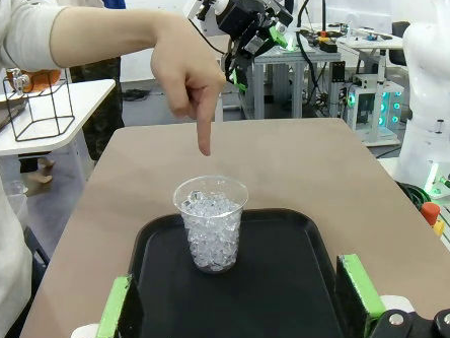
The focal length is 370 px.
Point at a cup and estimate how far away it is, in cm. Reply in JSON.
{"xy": [211, 222], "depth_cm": 41.2}
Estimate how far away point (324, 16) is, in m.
2.617
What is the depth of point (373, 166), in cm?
71.6
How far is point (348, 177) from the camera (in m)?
0.686
